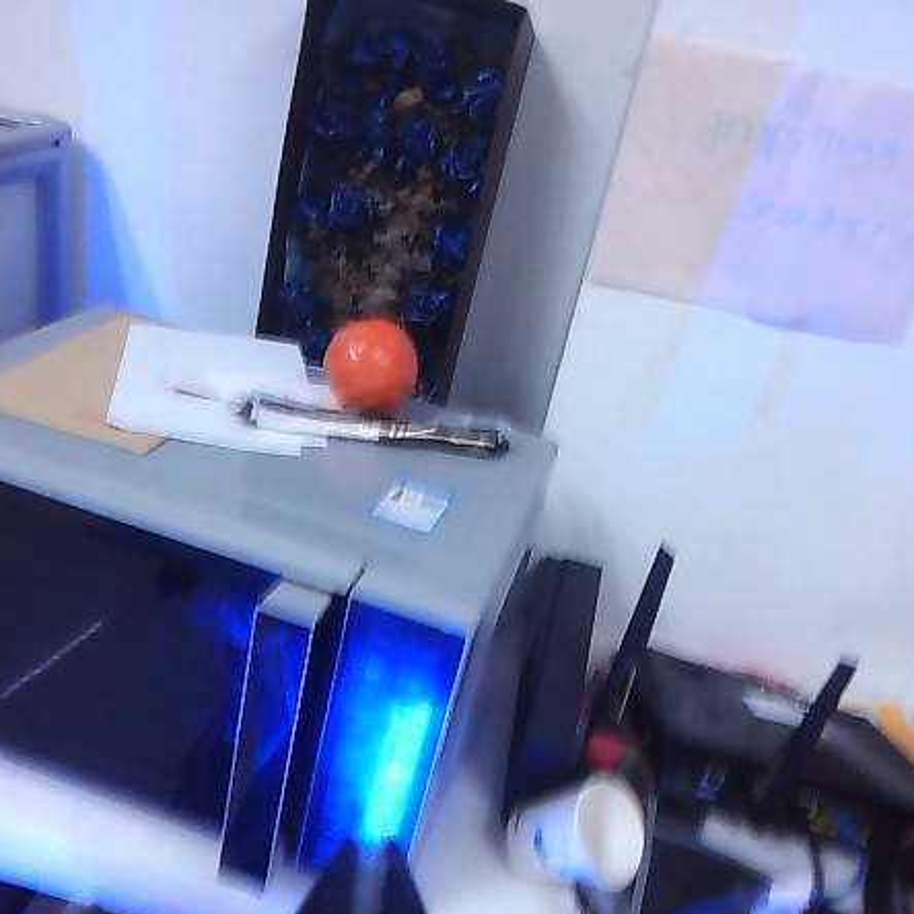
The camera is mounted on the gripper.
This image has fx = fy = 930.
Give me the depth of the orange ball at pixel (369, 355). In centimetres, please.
About 74.3 centimetres from the camera.
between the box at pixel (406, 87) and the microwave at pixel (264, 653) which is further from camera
the box
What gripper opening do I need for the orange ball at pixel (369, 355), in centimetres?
Looks like 7.3 centimetres.
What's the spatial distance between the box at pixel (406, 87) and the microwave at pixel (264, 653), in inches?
Just about 25.7 inches.
